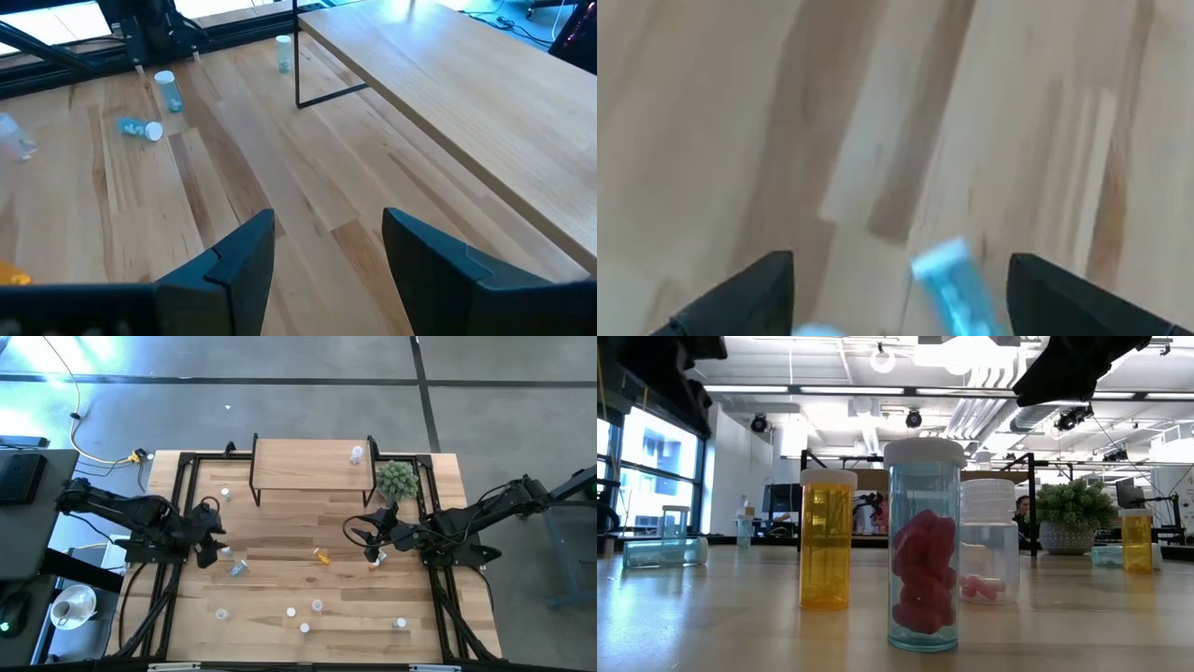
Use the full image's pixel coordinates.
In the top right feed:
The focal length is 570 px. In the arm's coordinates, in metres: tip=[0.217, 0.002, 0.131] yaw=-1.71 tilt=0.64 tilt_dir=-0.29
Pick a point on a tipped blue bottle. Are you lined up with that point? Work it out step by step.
Tipped blue bottle: pixel (963, 312)
Spot straight below the gripper: (847, 316)
Gap right in the picture ~ 0.051 m
Gap up in the picture ~ 0.001 m
Picture right, in the arm's axes = (cos(yaw), sin(yaw)) = (cos(-1.71), sin(-1.71)) = (-0.139, -0.990)
Picture up, in the arm's axes = (-sin(yaw), cos(yaw)) = (0.990, -0.139)
Move = gap right * picture right + gap up * picture up = 0.051 * (-0.139, -0.990) + 0.001 * (0.990, -0.139) = (-0.006, -0.051) m
New position = tip + move = (0.217, 0.002) + (-0.006, -0.051) = (0.211, -0.049) m
Length of the move = sqrt((-0.006)**2 + (-0.051)**2) = 0.051 m
Lined up (within 0.02 m)? 0.051 >= 0.02, so no
